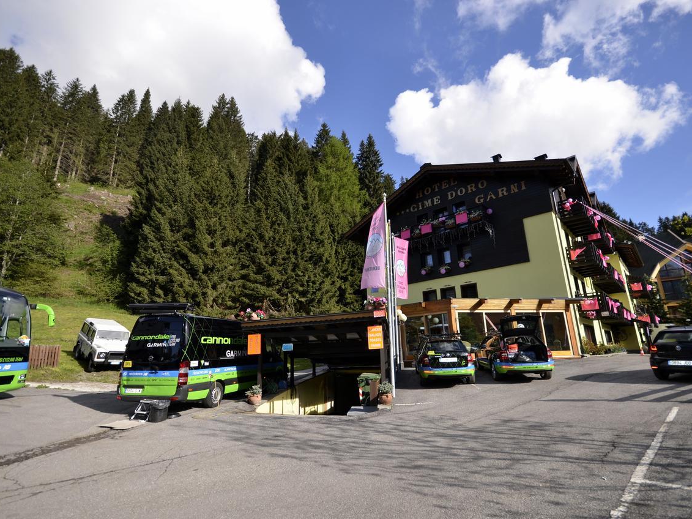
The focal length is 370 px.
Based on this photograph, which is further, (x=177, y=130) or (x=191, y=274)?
(x=177, y=130)

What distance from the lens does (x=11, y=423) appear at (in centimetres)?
917

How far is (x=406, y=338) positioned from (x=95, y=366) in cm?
1571

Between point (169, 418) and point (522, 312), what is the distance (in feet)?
59.3

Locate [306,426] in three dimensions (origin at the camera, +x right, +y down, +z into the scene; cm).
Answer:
(-88, 383, 841)

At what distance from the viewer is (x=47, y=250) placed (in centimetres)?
3040

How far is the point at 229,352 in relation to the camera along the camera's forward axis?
41.5ft

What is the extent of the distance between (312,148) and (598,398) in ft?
158

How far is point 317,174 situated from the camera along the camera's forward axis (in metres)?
45.5

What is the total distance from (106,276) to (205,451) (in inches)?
1327

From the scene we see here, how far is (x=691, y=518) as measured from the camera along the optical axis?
3.16 m

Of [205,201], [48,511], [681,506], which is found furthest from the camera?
[205,201]

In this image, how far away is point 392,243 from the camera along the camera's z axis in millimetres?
14234

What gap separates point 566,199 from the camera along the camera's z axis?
2664 cm

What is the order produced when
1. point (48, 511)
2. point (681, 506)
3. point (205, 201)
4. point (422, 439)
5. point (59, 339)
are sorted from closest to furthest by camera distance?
point (681, 506), point (48, 511), point (422, 439), point (59, 339), point (205, 201)

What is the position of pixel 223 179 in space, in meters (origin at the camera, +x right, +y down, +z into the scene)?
(-11.99, -7.82, 36.17)

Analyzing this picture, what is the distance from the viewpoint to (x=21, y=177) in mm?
31659

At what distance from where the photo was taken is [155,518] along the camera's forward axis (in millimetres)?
3894

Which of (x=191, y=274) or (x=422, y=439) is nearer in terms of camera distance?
(x=422, y=439)

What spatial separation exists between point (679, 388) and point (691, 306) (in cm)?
4580

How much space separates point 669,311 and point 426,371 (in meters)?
56.9

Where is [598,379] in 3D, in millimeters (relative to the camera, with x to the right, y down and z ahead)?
(8657, 4122, 12369)

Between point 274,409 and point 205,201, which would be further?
point 205,201
